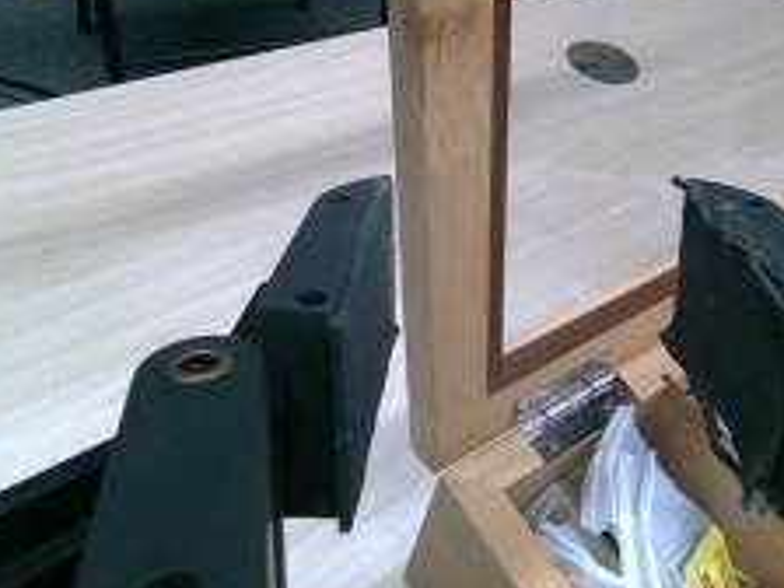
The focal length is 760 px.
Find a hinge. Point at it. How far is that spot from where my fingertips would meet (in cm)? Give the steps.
Where the fingertips would meet: pixel (545, 246), depth ≈ 11.2 cm
Hinge: pixel (565, 407), depth ≈ 22.2 cm
Ahead = object depth − fingertip depth = 22.2 − 11.2 = 11.0 cm
Right of the fingertips ≈ 1.6 cm
Down from the fingertips ≈ 5.4 cm
Straight-line distance = √(ahead² + right² + down²) = √(11.0² + 1.6² + 5.4²) = 12.4 cm
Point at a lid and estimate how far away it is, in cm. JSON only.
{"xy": [593, 89], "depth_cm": 19.1}
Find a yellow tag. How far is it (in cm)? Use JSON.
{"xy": [705, 565], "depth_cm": 20.6}
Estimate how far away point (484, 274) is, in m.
0.183
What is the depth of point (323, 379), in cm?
7.8
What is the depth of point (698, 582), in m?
0.202
